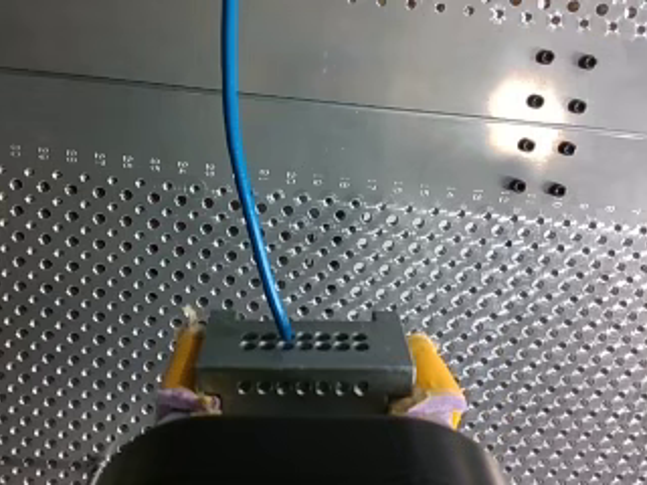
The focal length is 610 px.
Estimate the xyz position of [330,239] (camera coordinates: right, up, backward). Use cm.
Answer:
(0.5, 0.2, -46.4)

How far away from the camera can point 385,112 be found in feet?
1.442

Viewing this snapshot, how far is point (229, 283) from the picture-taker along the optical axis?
0.473 meters

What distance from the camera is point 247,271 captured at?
0.469 m

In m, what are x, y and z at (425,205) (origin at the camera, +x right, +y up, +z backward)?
(0.076, 0.028, -0.460)

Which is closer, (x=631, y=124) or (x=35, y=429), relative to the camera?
(x=631, y=124)

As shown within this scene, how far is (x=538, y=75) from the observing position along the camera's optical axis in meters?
0.437

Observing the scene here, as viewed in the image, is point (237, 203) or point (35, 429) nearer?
point (237, 203)

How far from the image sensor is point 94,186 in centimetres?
44.3

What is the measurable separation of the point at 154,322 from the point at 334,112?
0.709 ft

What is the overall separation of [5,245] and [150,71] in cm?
17.4

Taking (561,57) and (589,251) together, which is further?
(589,251)

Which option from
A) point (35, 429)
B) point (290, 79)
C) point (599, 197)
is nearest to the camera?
point (290, 79)

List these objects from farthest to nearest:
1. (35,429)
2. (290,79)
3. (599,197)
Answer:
(35,429)
(599,197)
(290,79)

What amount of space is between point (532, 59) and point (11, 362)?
458 millimetres

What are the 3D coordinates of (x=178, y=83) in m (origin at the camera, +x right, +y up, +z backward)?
(-0.101, 0.111, -0.426)

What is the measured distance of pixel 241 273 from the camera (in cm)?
46.9

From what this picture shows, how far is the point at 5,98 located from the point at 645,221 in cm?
47.6

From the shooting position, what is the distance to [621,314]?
493 mm

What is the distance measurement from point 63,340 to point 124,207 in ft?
0.404

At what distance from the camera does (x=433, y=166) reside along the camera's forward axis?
45.2cm

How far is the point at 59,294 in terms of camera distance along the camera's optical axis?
0.465 m

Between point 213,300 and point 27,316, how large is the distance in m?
0.146
